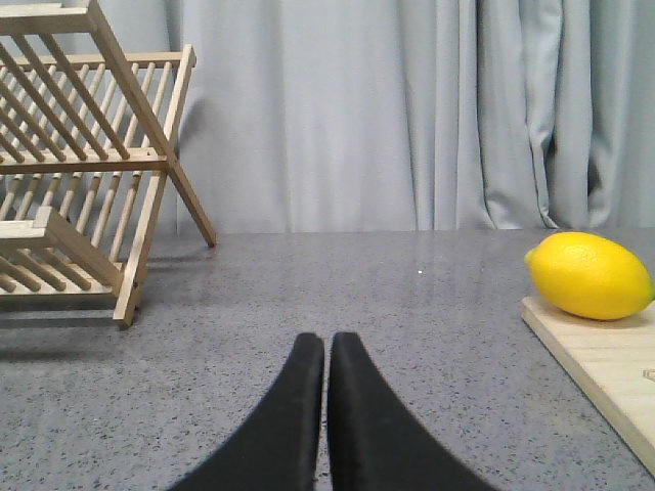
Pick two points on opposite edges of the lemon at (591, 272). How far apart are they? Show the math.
Physical size ≈ 6.2 cm
Edges: (577, 315), (603, 238)
Apparent size = √((603 - 577)² + (315 - 238)²) = 81 px
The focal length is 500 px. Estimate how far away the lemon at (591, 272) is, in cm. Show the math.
Depth = focal length · physical size / apparent size = 500 · 6.2 / 81 = 38.3 cm
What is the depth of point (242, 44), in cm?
72.6
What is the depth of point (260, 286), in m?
0.553
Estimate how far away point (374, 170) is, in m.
0.759
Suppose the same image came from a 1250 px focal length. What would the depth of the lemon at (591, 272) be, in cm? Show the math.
Depth = focal length · physical size / apparent size = 1250 · 6.2 / 81 = 95.7 cm
